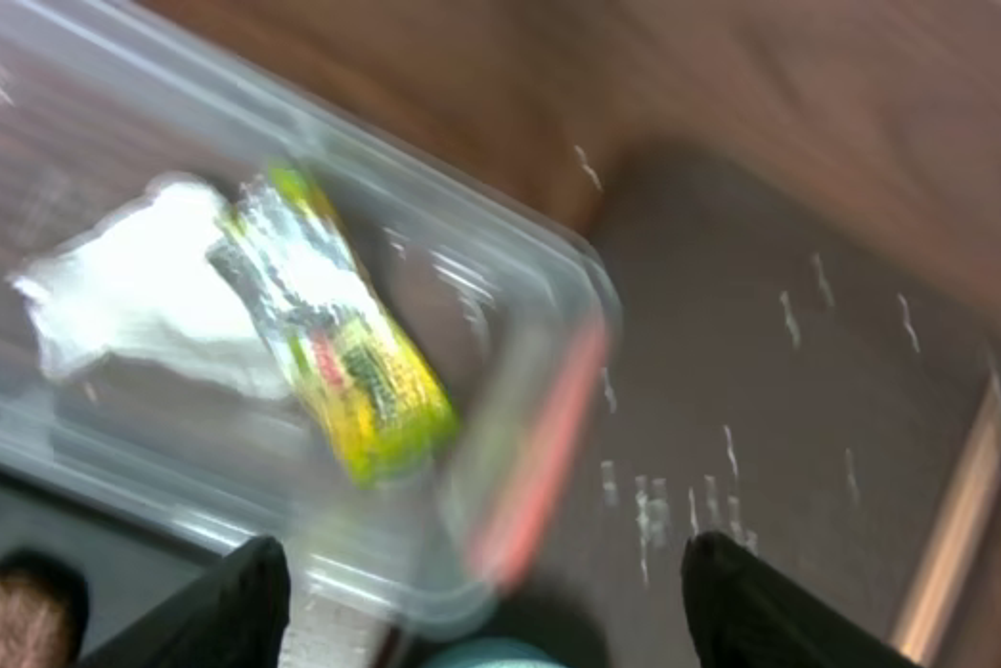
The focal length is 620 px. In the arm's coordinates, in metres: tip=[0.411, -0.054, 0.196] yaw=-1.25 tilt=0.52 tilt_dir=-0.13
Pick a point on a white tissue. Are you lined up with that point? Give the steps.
White tissue: pixel (131, 299)
Spot straight below the gripper: (382, 420)
Gap right in the image ≈ -0.105 m
Gap up in the image ≈ 0.053 m
Image right, in the arm's axes = (cos(yaw), sin(yaw)) = (cos(-1.25), sin(-1.25)) = (0.315, -0.949)
Image up, in the arm's axes = (-sin(yaw), cos(yaw)) = (0.949, 0.315)
Move = gap right · image right + gap up · image up = -0.105 · (0.315, -0.949) + 0.053 · (0.949, 0.315) = (0.017, 0.116) m
Goal = tip + move = (0.411, -0.054) + (0.017, 0.116) = (0.428, 0.062) m
Length of the move = √(0.017² + 0.116²) = 0.117 m
Lined up (within 0.02 m)? 0.117 ≥ 0.02, so no
